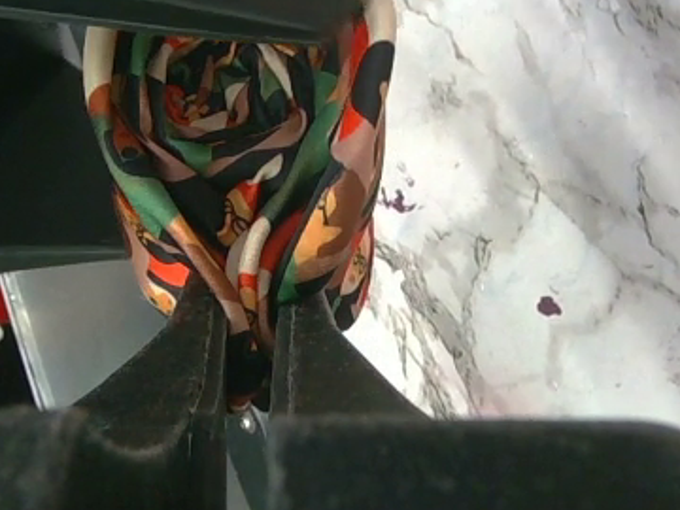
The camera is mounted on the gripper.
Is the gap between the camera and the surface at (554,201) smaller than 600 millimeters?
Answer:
yes
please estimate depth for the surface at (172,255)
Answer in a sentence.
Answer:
As far as I can tell, the surface at (172,255) is 120 millimeters from the camera.
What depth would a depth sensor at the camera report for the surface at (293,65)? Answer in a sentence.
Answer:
The camera sees the surface at (293,65) at a depth of 133 millimeters.
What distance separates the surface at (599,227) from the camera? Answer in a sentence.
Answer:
The estimated depth of the surface at (599,227) from the camera is 249 millimeters.
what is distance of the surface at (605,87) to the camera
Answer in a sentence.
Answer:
As far as I can tell, the surface at (605,87) is 234 millimeters from the camera.
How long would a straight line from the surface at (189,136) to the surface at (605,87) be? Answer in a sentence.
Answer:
The distance from the surface at (189,136) to the surface at (605,87) is 155 millimeters.
